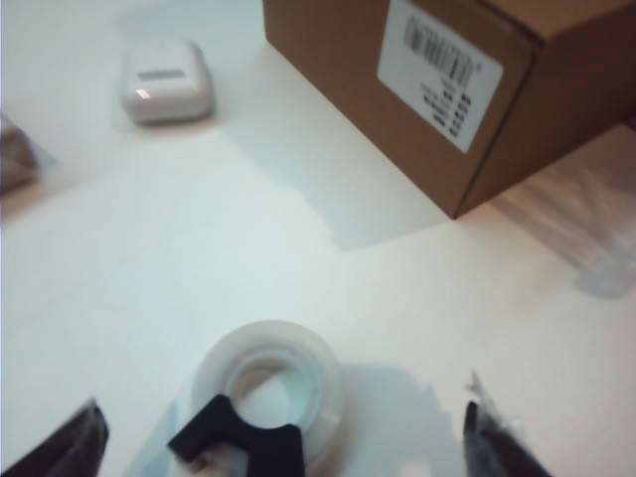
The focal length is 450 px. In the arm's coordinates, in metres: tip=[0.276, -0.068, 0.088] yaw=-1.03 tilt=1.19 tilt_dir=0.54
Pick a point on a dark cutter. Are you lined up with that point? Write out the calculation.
Dark cutter: at (243, 442)
Going straight down, the gripper lands at: (291, 464)
Offset right in the picture ~ -0.014 m
Offset up in the picture ~ 0.005 m
Picture right, in the arm's axes = (cos(yaw), sin(yaw)) = (cos(-1.03), sin(-1.03)) = (0.515, -0.857)
Picture up, in the arm's axes = (-sin(yaw), cos(yaw)) = (0.857, 0.515)
Move = offset right * picture right + offset up * picture up = -0.014 * (0.515, -0.857) + 0.005 * (0.857, 0.515) = (-0.003, 0.015) m
Goal = tip + move = (0.276, -0.068) + (-0.003, 0.015) = (0.273, -0.053) m
Distance to move = sqrt((-0.003)**2 + 0.015**2) = 0.015 m
Lined up (within 0.02 m)? 0.015 < 0.02, so yes
